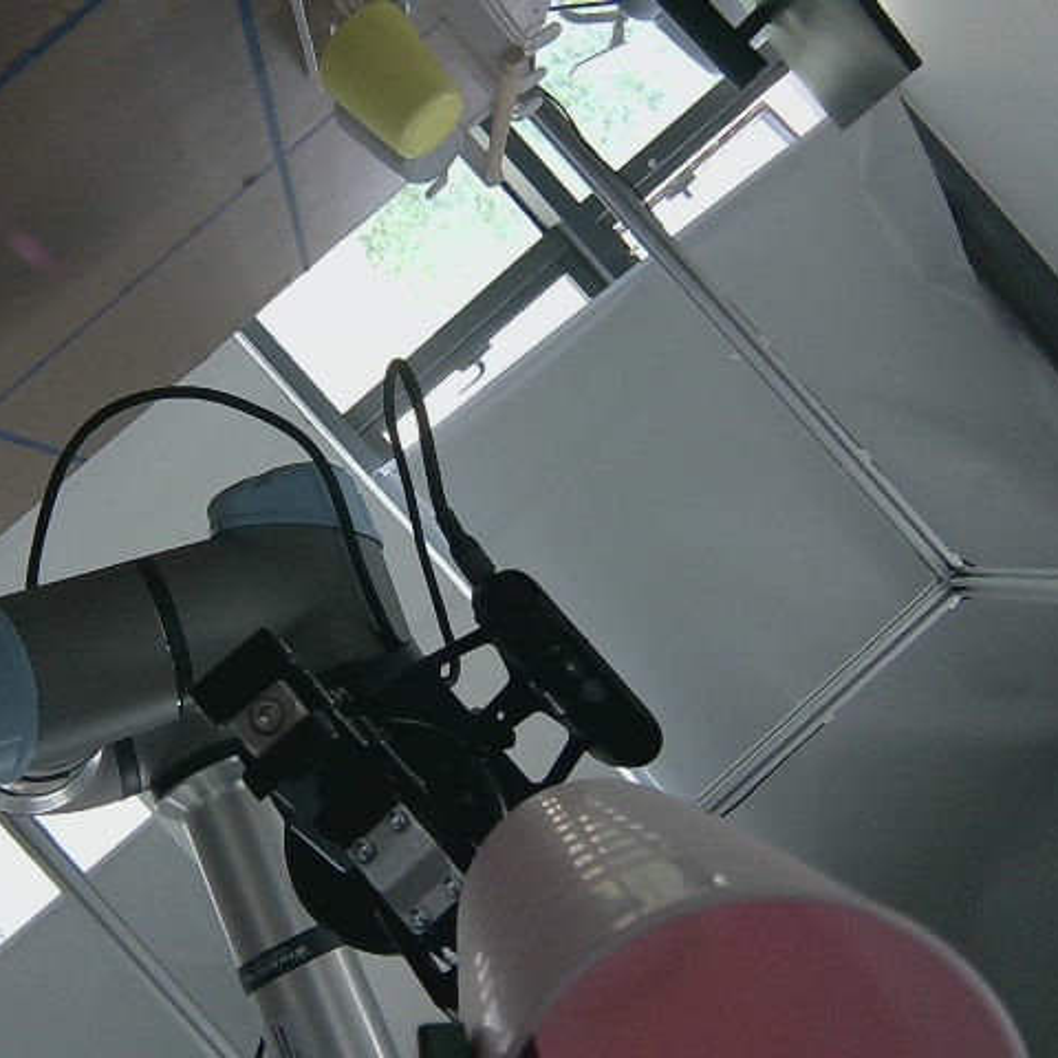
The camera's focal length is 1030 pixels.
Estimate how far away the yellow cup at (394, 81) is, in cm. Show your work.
Physical span: about 6.7 cm
Edge pixels: (358, 119), (429, 47)
Span in pixels = sqrt((429 - 358)^2 + (119 - 47)^2) = 101 px
Depth = focal length * physical span / span in pixels = 1030 * 6.7 / 101 = 68.3 cm
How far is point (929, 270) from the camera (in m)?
2.84
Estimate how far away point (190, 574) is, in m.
0.48
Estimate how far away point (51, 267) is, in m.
0.84
